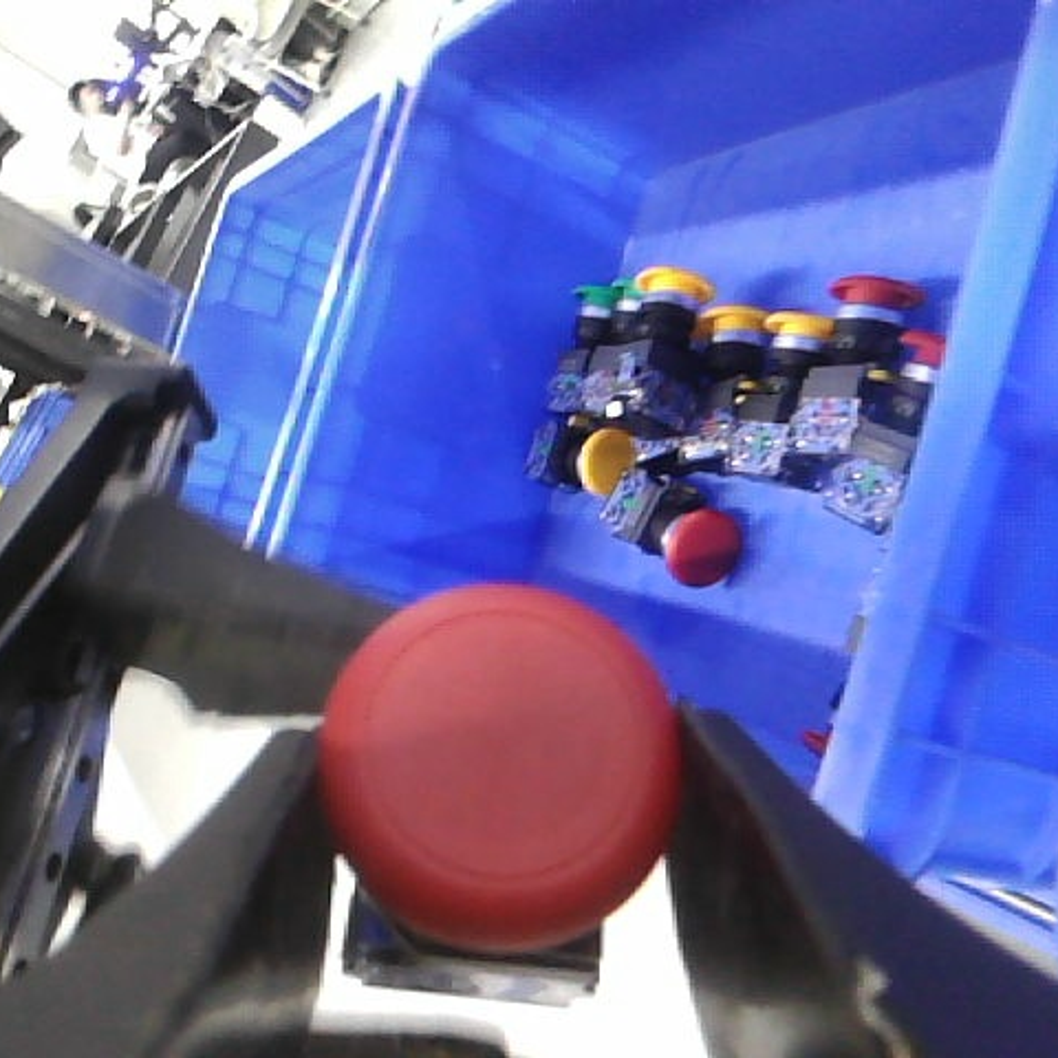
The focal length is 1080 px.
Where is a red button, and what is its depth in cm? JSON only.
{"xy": [499, 737], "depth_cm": 11.1}
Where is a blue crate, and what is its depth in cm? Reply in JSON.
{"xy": [571, 186], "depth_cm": 65.5}
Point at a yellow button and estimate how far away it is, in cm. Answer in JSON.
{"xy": [607, 452], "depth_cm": 58.3}
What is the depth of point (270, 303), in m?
1.017
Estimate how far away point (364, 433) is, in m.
0.608
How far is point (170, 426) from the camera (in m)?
0.196
